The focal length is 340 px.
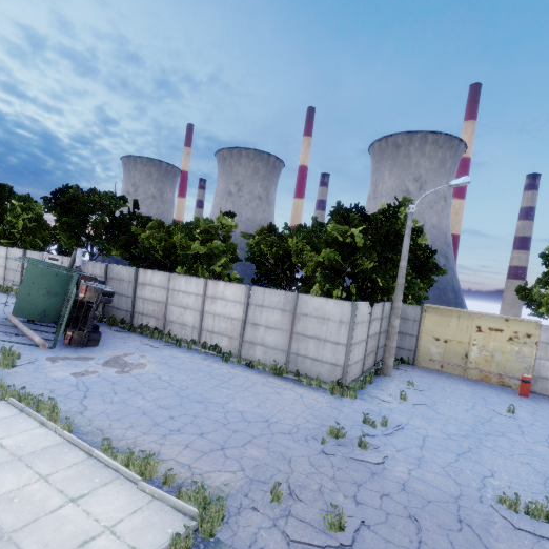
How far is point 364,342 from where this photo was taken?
16650 mm

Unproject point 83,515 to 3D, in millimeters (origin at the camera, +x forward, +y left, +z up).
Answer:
(5406, 3222, -4085)

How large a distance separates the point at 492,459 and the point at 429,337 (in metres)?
11.6

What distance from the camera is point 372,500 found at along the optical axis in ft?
22.9

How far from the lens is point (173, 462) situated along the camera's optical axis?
729 centimetres

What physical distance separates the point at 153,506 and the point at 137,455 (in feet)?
5.65

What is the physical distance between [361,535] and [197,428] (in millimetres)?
4837

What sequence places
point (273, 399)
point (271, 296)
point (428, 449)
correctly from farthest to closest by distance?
1. point (271, 296)
2. point (273, 399)
3. point (428, 449)

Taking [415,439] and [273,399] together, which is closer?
[415,439]

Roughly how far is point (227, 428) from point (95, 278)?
1260 cm

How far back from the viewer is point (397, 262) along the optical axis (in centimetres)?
1962

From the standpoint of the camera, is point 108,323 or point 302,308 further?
point 108,323

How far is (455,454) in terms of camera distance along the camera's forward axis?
9644 millimetres

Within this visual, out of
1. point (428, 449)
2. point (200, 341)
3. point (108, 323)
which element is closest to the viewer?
point (428, 449)

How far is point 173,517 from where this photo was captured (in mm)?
5657

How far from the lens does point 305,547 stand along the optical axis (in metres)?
5.44

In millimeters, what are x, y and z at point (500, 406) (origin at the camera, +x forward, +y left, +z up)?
(14995, -10032, -5935)

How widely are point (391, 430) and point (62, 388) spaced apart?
1055 centimetres

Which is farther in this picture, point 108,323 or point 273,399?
point 108,323

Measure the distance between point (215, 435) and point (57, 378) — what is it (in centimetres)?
633

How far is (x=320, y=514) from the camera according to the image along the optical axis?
20.6 ft

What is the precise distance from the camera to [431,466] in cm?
877

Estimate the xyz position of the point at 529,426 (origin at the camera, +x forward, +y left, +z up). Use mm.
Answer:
(12933, -9789, -5889)
